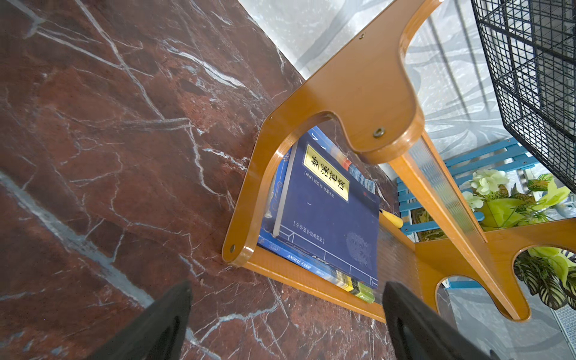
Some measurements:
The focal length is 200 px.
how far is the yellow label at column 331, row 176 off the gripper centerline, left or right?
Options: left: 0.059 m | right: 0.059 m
right: 0.059 m
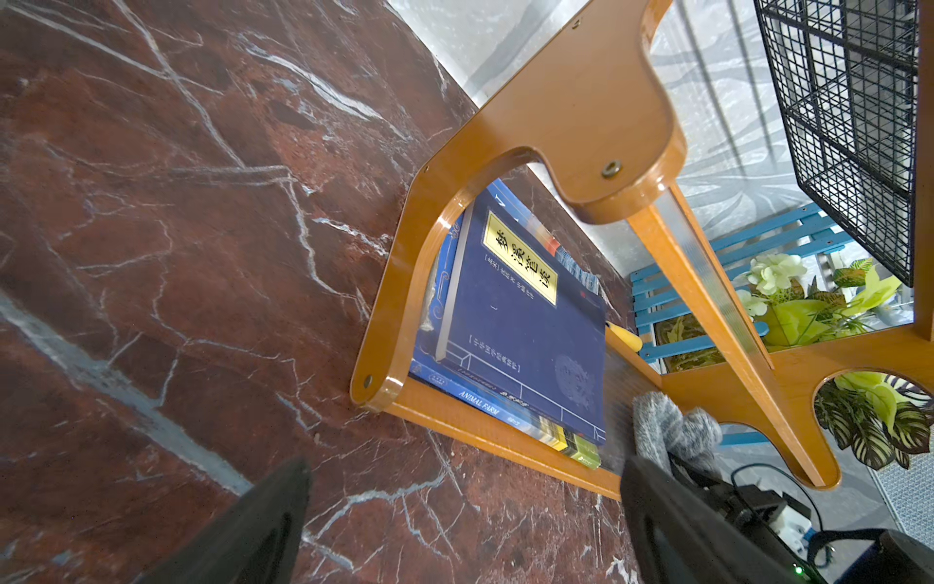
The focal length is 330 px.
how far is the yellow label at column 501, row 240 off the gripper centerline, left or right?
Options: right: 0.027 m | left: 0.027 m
right: 0.027 m
